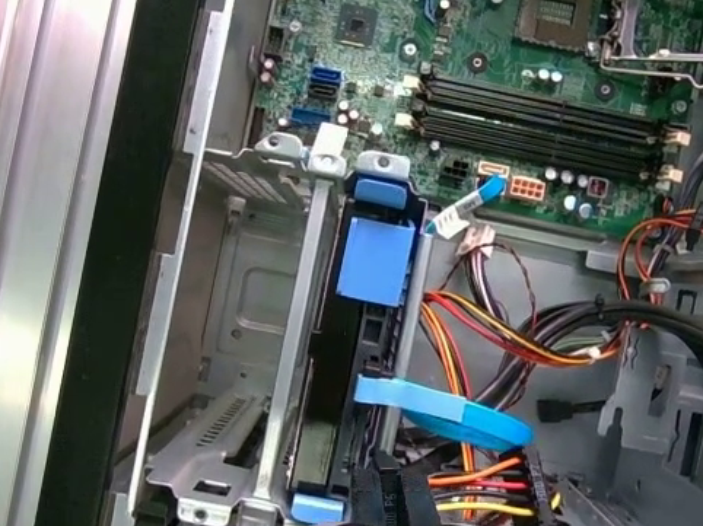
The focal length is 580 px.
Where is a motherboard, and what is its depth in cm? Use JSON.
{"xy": [441, 35], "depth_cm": 32.4}
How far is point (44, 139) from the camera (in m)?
0.344
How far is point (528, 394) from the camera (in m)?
0.342
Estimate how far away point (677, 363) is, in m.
0.285
